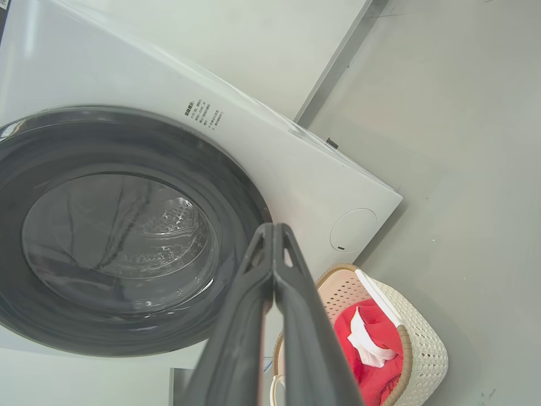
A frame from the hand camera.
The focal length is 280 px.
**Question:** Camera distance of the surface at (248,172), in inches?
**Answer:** Its depth is about 18.4 inches.

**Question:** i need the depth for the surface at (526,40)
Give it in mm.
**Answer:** It's roughly 507 millimetres from the lens.

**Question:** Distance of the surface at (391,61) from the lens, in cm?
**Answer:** It's roughly 87.7 centimetres from the lens.

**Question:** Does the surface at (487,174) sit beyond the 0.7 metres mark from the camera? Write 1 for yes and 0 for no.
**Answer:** 0

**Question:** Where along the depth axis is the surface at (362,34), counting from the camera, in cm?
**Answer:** It's 105.4 centimetres away.

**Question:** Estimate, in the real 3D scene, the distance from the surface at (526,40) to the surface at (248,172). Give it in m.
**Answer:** My estimate is 0.590 metres.

